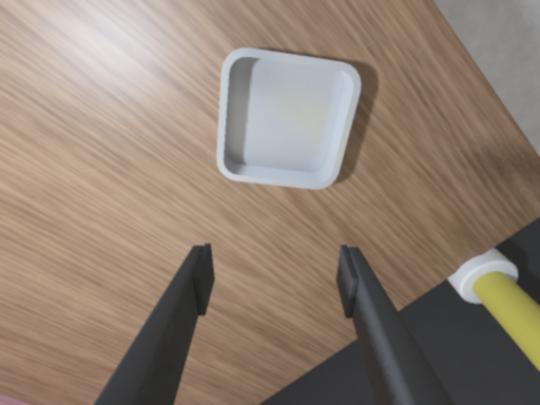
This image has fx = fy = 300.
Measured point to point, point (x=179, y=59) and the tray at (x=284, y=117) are 12.9 cm apart.
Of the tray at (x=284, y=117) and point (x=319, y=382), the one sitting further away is point (x=319, y=382).
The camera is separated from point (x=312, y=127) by 35.5 cm.
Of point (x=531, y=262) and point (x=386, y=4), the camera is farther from point (x=531, y=262).
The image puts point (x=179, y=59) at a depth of 31.8 cm.
